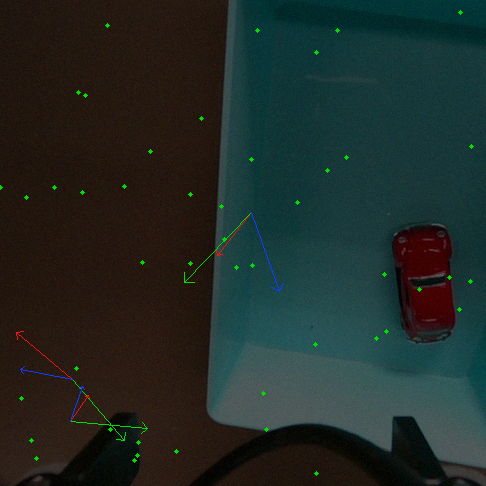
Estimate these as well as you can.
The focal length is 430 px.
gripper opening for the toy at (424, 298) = 4cm.
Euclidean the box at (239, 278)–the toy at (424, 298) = 15cm.
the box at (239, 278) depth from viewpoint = 35cm.
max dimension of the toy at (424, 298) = 11cm.
